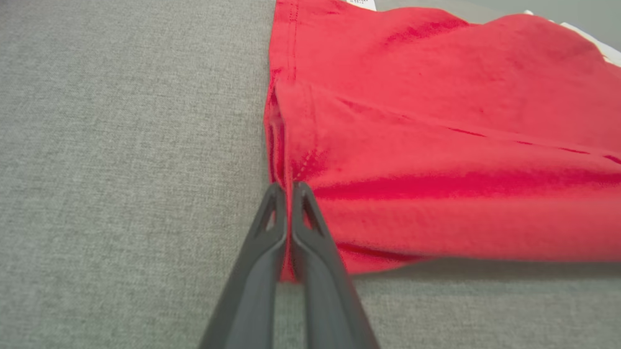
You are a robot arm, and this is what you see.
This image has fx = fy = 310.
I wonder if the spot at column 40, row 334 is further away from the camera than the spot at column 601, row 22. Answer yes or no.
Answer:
no
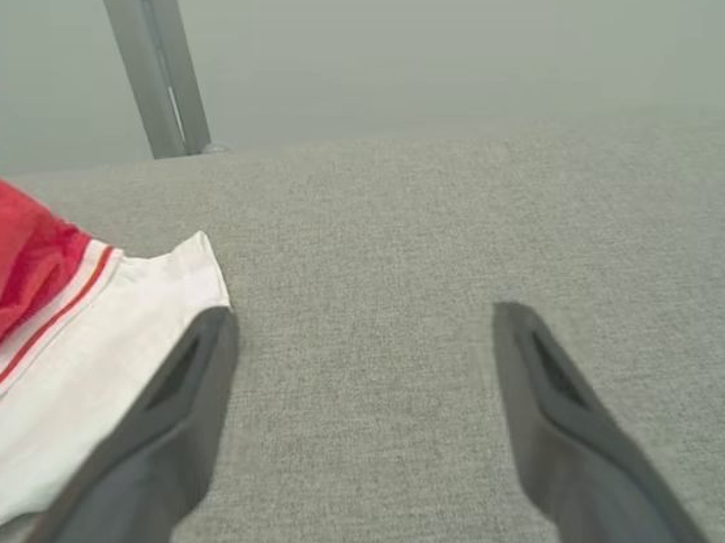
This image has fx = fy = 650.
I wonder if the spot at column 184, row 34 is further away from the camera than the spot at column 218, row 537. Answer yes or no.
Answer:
yes
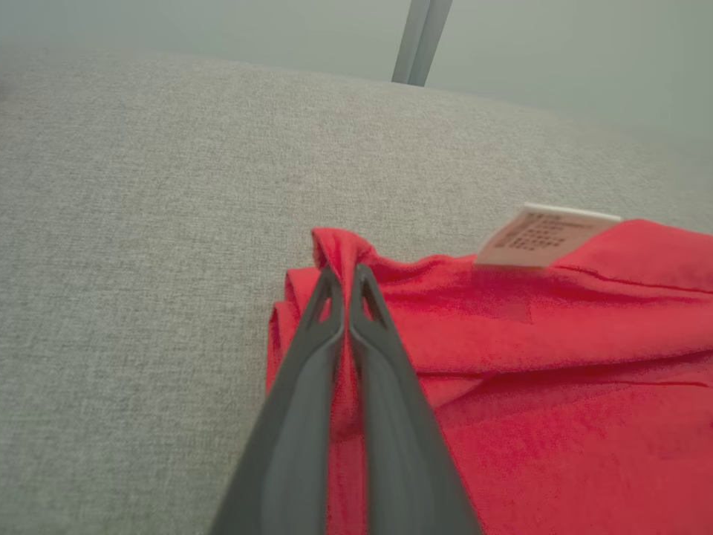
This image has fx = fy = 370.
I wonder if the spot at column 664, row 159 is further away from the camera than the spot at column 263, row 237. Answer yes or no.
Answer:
yes
